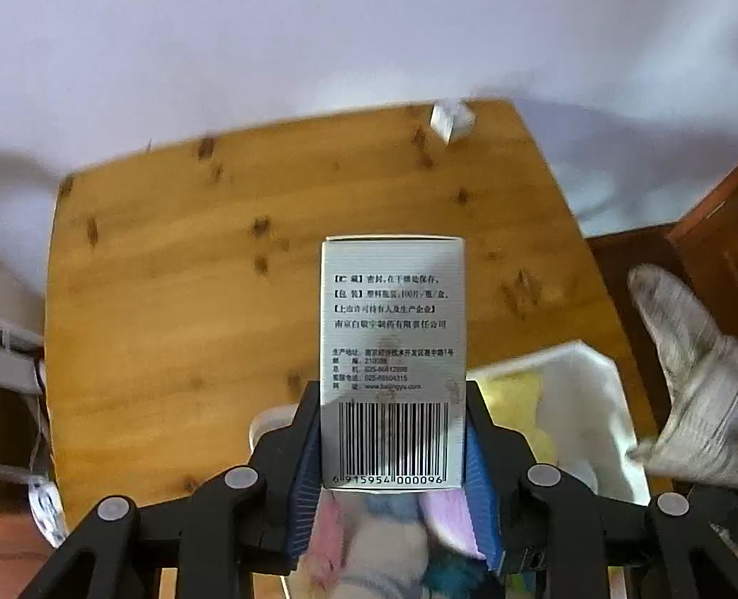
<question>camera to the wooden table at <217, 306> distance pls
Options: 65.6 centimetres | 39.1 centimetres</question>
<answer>39.1 centimetres</answer>
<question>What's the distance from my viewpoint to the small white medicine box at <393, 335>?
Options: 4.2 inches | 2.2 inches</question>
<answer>4.2 inches</answer>
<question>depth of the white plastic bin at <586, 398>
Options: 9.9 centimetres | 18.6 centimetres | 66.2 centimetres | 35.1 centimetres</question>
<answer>35.1 centimetres</answer>
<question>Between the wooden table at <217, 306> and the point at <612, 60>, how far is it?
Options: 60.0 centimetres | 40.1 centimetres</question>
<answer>60.0 centimetres</answer>
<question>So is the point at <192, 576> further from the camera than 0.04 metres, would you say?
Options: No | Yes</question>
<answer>Yes</answer>
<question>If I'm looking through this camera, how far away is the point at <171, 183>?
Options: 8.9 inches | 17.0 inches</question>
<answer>17.0 inches</answer>
